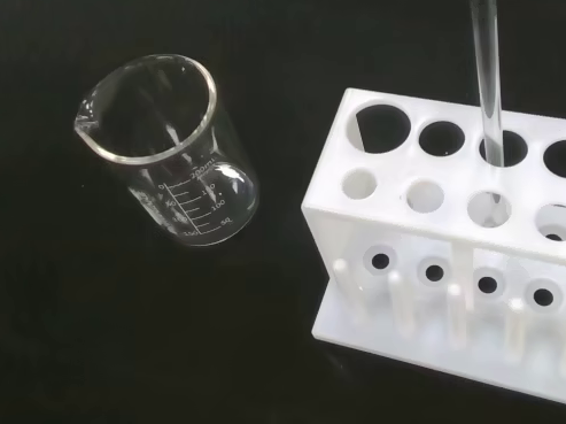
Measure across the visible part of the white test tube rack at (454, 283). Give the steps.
Physical size ≈ 13.1 cm
Edge pixels: (501, 386), (540, 118)
Size in pixels = √((540 − 501)² + (386 − 118)²) = 271 px
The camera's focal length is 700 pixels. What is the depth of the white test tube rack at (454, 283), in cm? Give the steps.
Depth = focal length × physical size ÷ size in pixels = 700 × 13.1 ÷ 271 = 33.8 cm
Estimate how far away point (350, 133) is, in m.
0.340
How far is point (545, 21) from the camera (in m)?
0.472
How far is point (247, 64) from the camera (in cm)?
48.7
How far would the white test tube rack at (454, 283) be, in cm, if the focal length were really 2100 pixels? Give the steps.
Depth = focal length × physical size ÷ size in pixels = 2100 × 13.1 ÷ 271 = 101.5 cm
